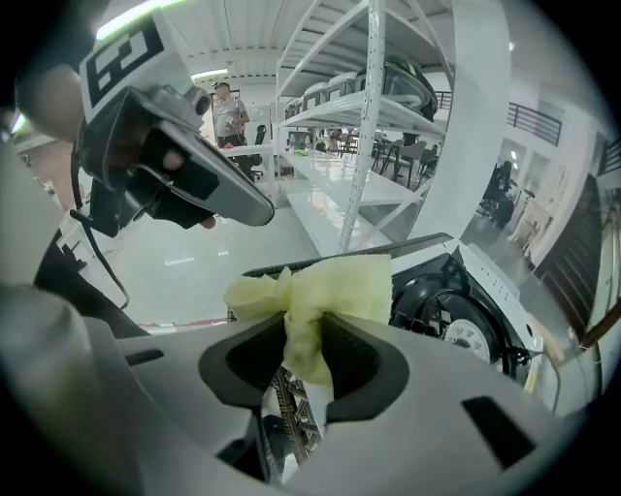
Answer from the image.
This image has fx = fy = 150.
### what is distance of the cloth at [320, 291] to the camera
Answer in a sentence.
The distance from the camera to the cloth at [320, 291] is 4.4 inches.

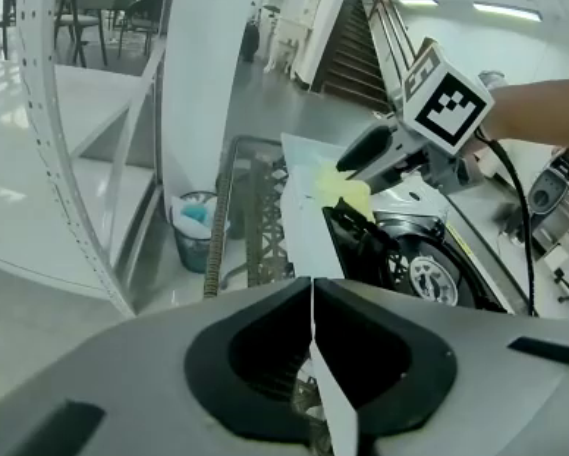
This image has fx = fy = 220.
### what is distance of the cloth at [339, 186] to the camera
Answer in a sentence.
The distance from the camera to the cloth at [339, 186] is 10.4 inches.

